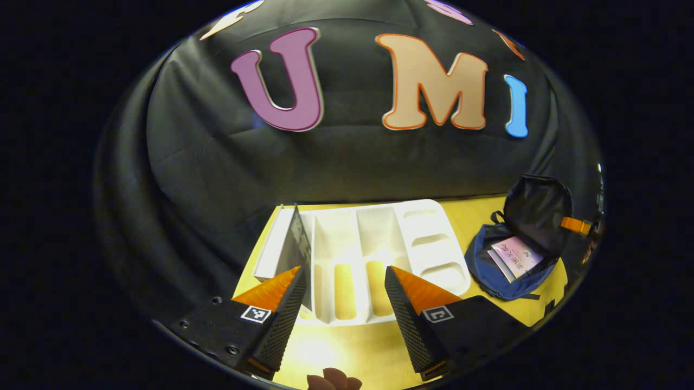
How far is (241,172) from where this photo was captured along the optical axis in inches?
20.62

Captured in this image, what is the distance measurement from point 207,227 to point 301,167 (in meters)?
0.476

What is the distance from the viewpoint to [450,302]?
0.073 metres

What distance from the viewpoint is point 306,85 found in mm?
327

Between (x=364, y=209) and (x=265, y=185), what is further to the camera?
(x=265, y=185)

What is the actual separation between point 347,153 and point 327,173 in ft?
0.336

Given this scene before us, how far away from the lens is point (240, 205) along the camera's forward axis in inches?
23.54

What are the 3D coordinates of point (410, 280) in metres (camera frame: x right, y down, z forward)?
(0.049, 0.071, 0.113)

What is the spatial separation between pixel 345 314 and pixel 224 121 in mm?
688

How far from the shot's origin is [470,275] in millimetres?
335

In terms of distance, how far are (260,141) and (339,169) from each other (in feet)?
0.864

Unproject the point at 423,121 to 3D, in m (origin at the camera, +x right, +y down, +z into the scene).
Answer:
(0.202, -0.231, 0.380)

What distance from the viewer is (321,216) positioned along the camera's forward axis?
344 millimetres

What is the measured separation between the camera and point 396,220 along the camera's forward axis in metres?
0.335

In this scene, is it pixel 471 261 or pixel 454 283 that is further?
pixel 471 261

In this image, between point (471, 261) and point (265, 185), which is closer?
point (471, 261)

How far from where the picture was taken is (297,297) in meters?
0.109

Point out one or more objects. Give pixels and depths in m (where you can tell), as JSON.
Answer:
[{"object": "pink book", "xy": [515, 255]}, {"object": "dark book", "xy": [298, 240]}, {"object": "blue schoolbag", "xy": [501, 279]}, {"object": "yellow table", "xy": [347, 347]}, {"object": "white bookshelf", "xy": [374, 254], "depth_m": 0.428}]
